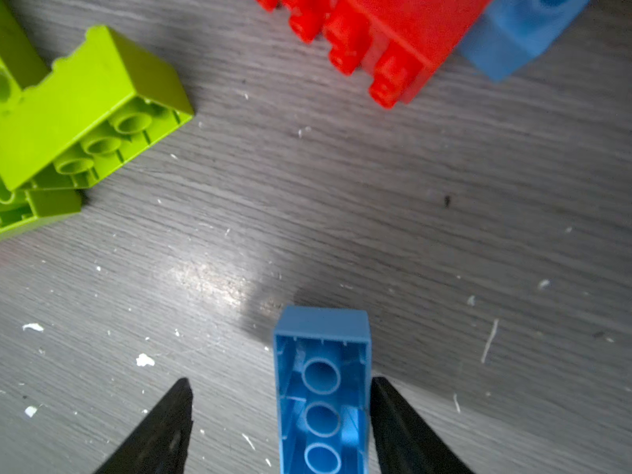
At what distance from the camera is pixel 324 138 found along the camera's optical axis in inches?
3.76

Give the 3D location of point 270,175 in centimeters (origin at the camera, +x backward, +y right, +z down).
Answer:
(-10.0, -1.8, -2.2)

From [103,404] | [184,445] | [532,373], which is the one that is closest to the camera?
[184,445]

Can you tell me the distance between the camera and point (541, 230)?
0.094 m

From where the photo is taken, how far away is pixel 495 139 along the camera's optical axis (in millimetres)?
90

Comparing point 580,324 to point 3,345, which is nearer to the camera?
point 580,324

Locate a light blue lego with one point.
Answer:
(322, 389)

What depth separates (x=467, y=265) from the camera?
0.323ft

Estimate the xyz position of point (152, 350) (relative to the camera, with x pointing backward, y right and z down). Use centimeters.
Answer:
(-12.4, -8.2, 5.3)

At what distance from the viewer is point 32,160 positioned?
78mm

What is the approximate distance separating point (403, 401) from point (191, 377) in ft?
0.322

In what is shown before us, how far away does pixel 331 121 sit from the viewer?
94 millimetres

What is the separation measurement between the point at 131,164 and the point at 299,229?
3.05 inches

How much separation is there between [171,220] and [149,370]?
0.077m

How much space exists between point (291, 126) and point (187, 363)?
11.2cm

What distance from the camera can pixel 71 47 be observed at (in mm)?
100

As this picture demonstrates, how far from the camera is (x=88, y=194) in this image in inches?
4.38

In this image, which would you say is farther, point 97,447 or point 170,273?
point 97,447
